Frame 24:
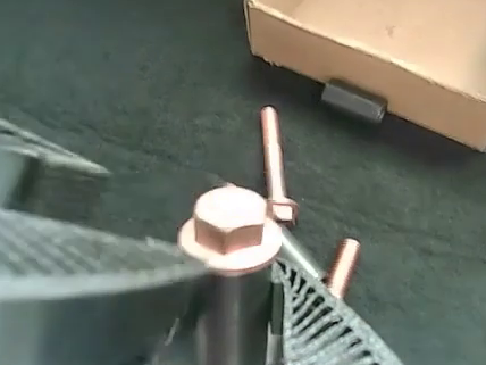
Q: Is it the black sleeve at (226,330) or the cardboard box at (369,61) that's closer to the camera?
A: the black sleeve
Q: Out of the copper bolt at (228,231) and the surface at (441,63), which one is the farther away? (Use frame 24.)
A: the surface at (441,63)
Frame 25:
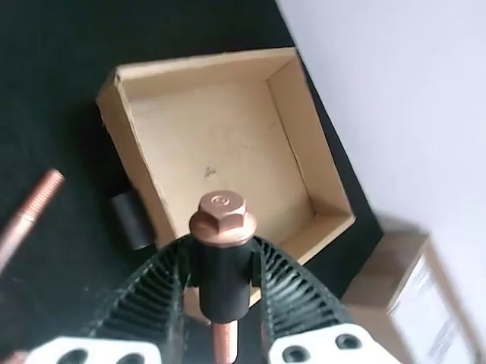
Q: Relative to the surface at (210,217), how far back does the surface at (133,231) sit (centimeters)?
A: about 10.9cm
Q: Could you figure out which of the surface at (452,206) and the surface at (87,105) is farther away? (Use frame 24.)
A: the surface at (87,105)
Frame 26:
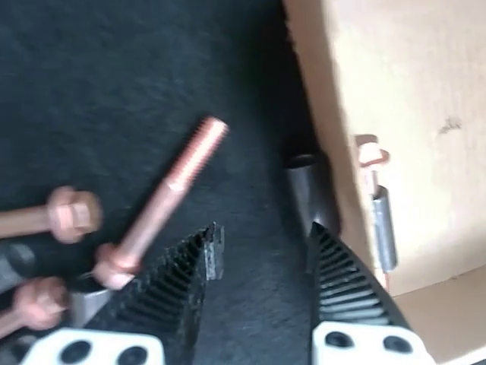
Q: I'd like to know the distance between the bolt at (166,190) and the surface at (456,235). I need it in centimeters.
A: about 14.1cm
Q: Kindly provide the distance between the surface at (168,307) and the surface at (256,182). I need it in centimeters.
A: about 7.3cm
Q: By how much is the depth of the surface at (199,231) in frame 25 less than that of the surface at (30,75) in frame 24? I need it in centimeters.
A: 24.3cm
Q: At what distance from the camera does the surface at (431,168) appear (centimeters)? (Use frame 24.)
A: about 28.1cm
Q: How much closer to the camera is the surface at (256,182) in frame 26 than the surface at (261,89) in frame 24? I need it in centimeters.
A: 17.2cm
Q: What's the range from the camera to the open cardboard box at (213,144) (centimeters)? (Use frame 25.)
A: about 26.6cm
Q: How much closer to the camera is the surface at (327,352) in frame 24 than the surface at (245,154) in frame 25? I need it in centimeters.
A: 18.8cm
